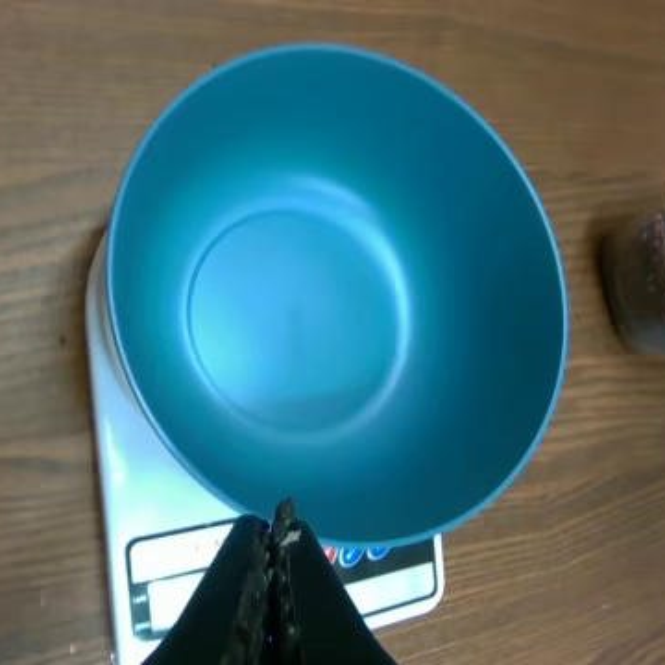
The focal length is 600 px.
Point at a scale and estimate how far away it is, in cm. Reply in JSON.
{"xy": [169, 523], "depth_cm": 23.8}
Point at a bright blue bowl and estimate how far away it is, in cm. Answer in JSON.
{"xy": [340, 303], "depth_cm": 25.9}
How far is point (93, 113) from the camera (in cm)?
27.7
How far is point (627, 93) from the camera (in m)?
0.42
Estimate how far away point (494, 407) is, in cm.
22.7
